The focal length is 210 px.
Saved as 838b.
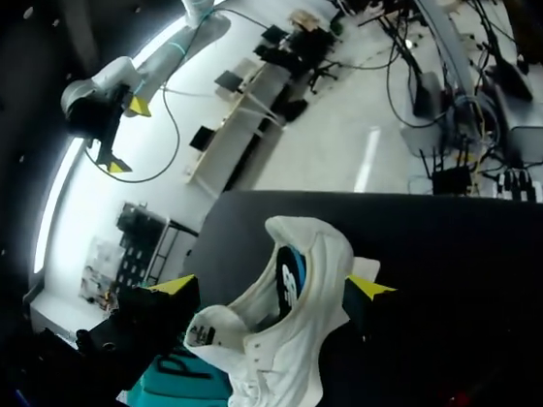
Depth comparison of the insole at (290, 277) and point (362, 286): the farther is the insole at (290, 277).
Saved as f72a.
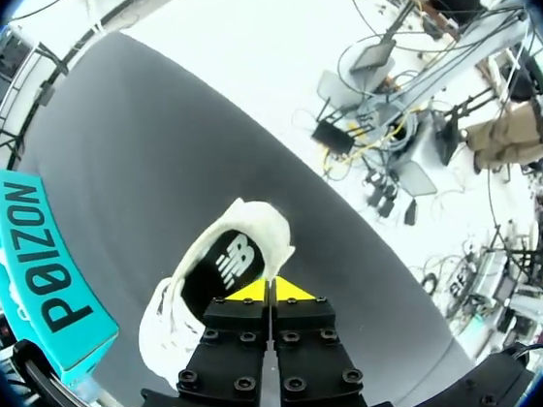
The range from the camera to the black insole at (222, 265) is 0.19 m.
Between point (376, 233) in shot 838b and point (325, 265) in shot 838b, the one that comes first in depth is point (325, 265) in shot 838b.
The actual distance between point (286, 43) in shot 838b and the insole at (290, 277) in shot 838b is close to 4.24 m.
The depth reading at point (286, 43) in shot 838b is 3.03 m.
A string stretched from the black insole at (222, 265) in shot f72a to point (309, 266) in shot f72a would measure 0.11 m.
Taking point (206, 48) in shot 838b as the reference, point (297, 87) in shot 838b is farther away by 0.64 m.
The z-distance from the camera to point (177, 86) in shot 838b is 2.55 m.
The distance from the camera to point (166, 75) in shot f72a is 0.26 m.
